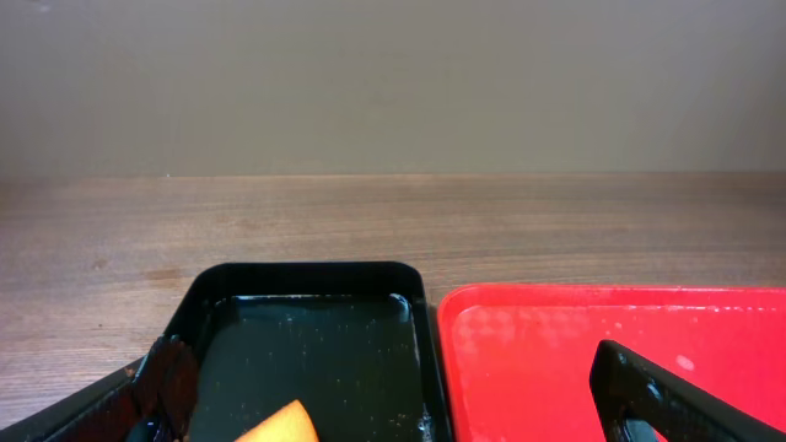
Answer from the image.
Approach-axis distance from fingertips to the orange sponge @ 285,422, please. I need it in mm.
Approximately 78 mm.
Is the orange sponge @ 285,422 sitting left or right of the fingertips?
Left.
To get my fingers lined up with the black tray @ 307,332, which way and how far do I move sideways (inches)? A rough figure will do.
3 in left.
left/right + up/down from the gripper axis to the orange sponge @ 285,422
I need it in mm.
60 mm left / 126 mm down.
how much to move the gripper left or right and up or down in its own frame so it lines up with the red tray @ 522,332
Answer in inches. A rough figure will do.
4 in right / 6 in down.
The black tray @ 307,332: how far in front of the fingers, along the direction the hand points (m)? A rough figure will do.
Approximately 0.18 m.
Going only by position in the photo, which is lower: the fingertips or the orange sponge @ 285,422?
The orange sponge @ 285,422.
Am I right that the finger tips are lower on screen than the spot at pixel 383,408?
No.
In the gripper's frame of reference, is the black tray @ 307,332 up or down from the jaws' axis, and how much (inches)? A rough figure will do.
6 in down.
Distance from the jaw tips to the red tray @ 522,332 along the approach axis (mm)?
Approximately 189 mm.
